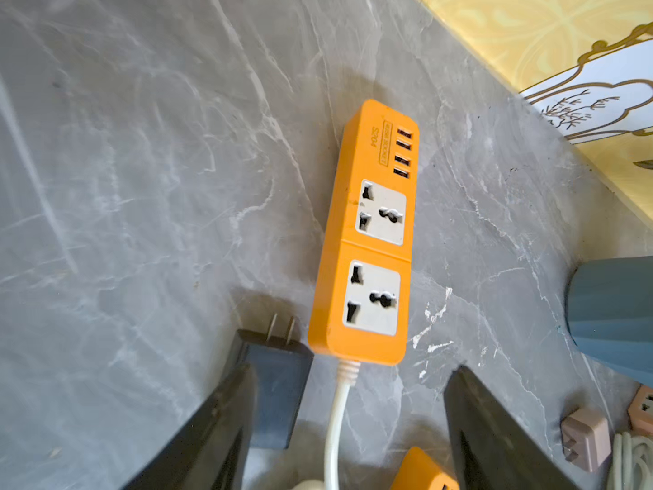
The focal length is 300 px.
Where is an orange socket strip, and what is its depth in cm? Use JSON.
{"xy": [358, 328], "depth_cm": 16.2}
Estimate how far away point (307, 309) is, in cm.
21.6
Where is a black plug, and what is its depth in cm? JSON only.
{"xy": [279, 359], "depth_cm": 17.7}
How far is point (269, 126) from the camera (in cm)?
21.2
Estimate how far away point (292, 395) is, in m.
0.179
